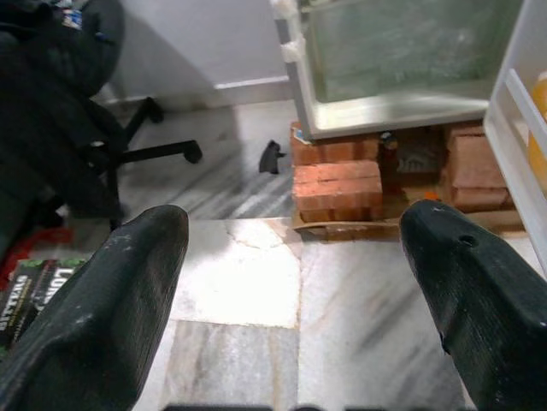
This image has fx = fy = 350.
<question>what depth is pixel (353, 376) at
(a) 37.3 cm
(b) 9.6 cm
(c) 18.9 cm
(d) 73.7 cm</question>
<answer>(d) 73.7 cm</answer>
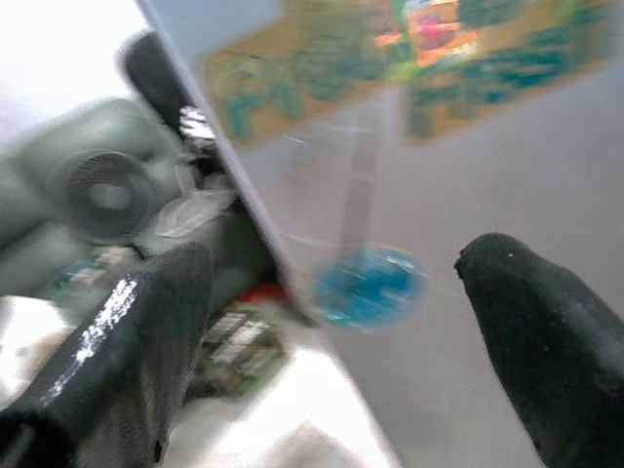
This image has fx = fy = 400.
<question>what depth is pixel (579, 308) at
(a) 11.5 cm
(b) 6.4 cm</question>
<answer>(b) 6.4 cm</answer>
